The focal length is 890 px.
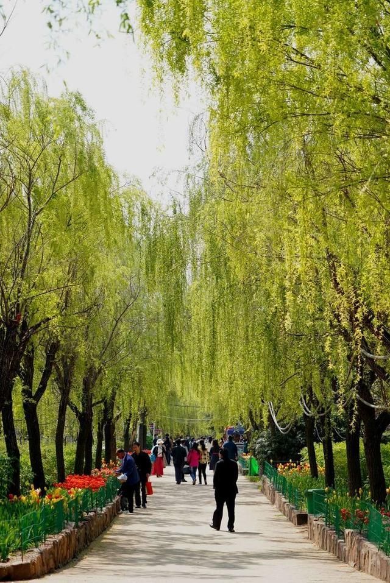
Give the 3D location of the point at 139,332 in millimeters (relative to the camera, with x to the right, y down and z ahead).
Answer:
(-1620, 1204, 25781)

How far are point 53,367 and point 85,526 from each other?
627cm

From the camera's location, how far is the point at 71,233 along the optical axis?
15.8 metres

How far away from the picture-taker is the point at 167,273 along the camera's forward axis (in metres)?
17.9

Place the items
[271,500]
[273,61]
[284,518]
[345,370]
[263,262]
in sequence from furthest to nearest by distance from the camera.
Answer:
[271,500]
[284,518]
[345,370]
[263,262]
[273,61]

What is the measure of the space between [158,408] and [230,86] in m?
24.7

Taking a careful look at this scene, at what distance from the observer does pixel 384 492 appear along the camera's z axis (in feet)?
51.8

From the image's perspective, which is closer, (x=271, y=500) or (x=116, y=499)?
(x=116, y=499)

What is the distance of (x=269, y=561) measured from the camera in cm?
1302

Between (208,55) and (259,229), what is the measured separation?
2.83m

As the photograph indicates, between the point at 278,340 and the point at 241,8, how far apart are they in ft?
27.9

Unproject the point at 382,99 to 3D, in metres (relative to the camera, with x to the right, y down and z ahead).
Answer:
(1.65, -1.69, 7.80)

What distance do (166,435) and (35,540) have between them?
4930 cm

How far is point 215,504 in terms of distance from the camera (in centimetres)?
2573

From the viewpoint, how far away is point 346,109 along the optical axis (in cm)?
751

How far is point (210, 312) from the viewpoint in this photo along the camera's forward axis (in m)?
16.7

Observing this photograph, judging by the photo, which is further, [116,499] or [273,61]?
[116,499]

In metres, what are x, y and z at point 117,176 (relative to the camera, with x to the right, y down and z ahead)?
(-1.77, -2.63, 20.36)

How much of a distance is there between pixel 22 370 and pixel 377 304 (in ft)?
37.7

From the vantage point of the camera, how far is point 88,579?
406 inches

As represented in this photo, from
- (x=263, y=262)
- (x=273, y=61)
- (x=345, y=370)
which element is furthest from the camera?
(x=345, y=370)

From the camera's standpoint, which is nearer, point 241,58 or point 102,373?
point 241,58

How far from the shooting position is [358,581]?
10.7 m
